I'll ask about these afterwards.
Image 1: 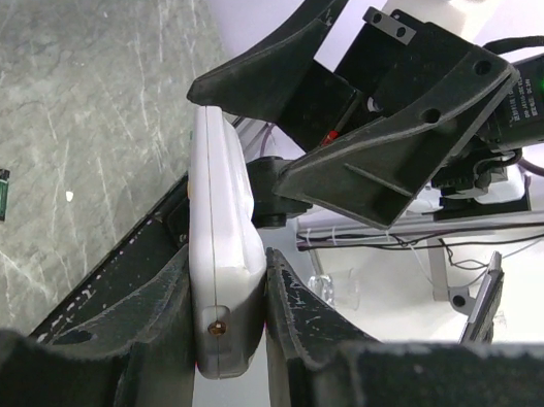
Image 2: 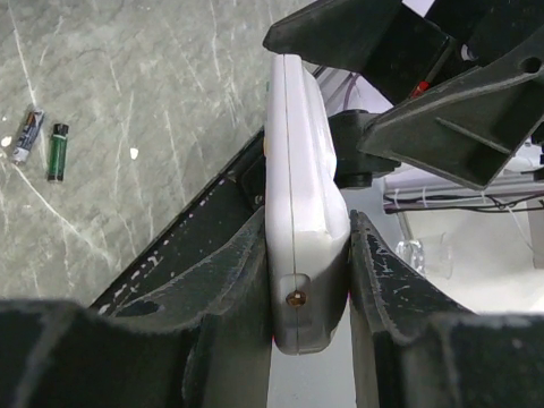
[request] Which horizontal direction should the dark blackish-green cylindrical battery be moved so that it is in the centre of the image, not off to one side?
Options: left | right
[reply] right
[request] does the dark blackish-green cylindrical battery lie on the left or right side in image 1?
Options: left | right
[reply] left
